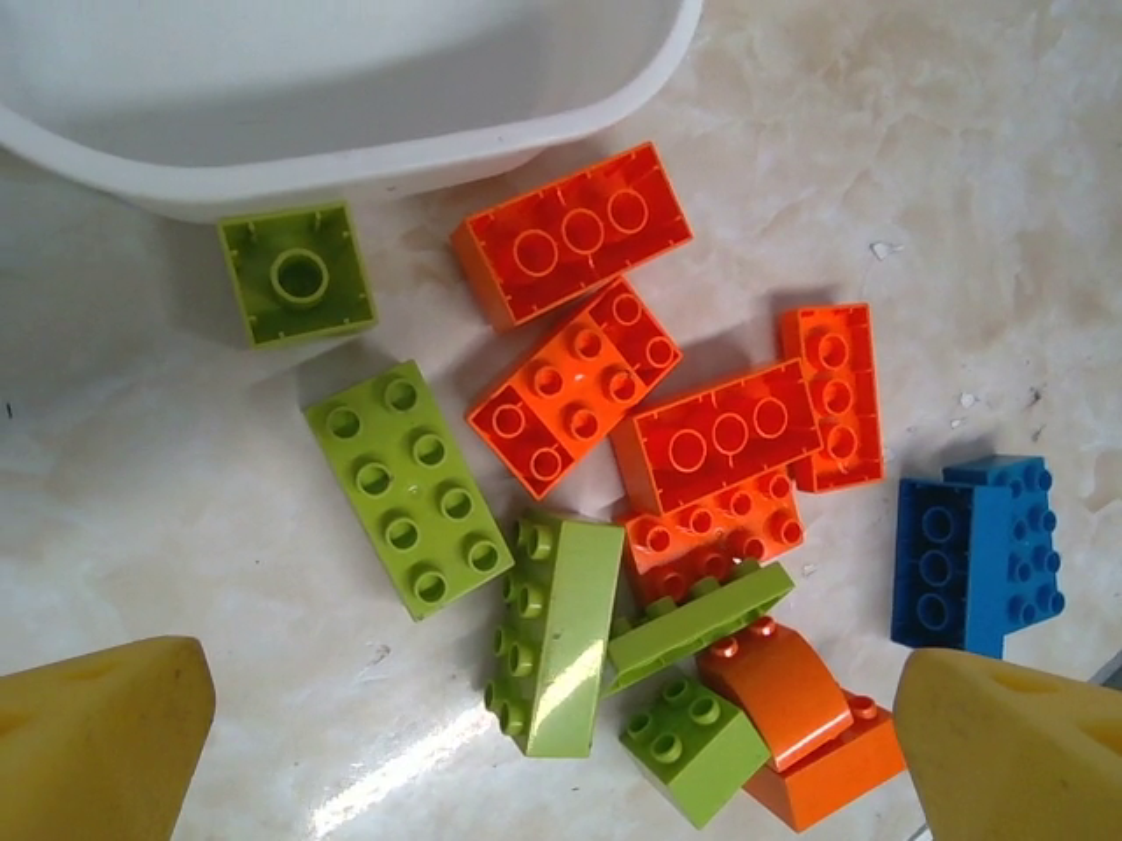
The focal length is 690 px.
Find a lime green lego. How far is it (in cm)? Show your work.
Pixel: (391, 451)
Endpoints: (359, 387), (464, 595)
Size in pixels = sqrt((464 - 359)^2 + (595 - 387)^2) = 233 px
Physical size ≈ 6.2 cm
Distance from the camera = focal length * physical size / size in pixels = 690 * 6.2 / 233 = 18.4 cm
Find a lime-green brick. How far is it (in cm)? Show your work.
Pixel: (293, 261)
Endpoints: (235, 289), (361, 257)
Size in pixels = sqrt((361 - 235)^2 + (289 - 257)^2) = 130 px
Physical size ≈ 3.1 cm
Distance from the camera = focal length * physical size / size in pixels = 690 * 3.1 / 130 = 16.5 cm
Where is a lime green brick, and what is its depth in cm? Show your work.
Pixel: (698, 749)
Endpoints: (656, 782), (736, 706)
Size in pixels = sqrt((736 - 656)^2 + (782 - 706)^2) = 110 px
Physical size ≈ 3.2 cm
Distance from the camera = focal length * physical size / size in pixels = 690 * 3.2 / 110 = 20.1 cm
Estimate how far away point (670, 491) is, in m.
0.208
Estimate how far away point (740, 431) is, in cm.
21.7
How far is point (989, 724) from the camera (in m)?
0.076
